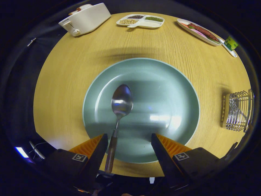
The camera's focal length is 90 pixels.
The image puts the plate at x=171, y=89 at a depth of 153 mm.
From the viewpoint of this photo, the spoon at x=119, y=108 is 155 mm away.
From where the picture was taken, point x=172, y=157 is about 65 mm away.
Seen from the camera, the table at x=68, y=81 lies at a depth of 204 mm.
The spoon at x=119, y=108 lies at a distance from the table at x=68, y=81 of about 181 mm.
